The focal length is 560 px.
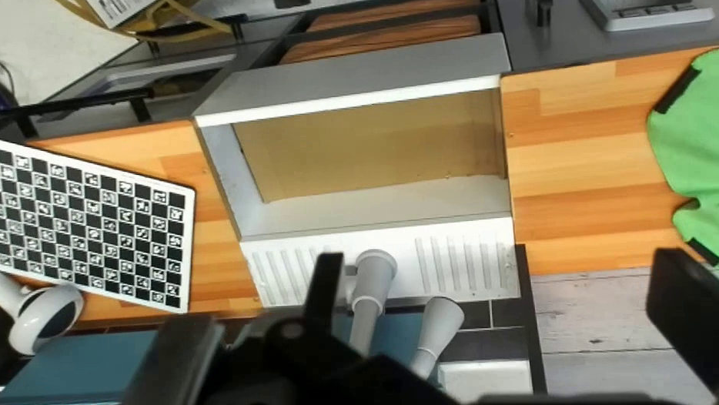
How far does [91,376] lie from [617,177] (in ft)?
2.155

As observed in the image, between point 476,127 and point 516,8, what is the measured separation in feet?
0.765

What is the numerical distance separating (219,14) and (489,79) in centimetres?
78.2

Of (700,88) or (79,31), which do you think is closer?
(700,88)

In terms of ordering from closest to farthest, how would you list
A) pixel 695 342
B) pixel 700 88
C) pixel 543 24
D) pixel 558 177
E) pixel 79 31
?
pixel 695 342 < pixel 700 88 < pixel 558 177 < pixel 543 24 < pixel 79 31

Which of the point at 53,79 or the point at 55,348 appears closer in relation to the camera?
the point at 55,348

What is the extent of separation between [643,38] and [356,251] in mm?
407

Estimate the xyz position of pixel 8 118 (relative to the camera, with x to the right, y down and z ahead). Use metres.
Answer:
(-0.480, -0.116, 0.823)

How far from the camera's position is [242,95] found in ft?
2.341

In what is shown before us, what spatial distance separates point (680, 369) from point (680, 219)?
157 millimetres

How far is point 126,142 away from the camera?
2.280ft

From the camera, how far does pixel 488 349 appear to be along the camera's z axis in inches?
24.47

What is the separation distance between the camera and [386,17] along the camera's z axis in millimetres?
979

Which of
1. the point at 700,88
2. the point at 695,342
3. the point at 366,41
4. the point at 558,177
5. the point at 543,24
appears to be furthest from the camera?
the point at 366,41

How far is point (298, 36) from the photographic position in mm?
976

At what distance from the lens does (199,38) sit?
1146mm

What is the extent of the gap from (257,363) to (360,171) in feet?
2.094

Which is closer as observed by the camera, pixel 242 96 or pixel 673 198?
pixel 673 198

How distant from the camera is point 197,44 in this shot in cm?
110.1

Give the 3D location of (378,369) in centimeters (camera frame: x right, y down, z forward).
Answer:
(0.3, 2.8, 9.3)

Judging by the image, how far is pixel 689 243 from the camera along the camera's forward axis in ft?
1.905

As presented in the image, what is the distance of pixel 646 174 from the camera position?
570 mm

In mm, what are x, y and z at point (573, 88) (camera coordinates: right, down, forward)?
(210, -113, 542)
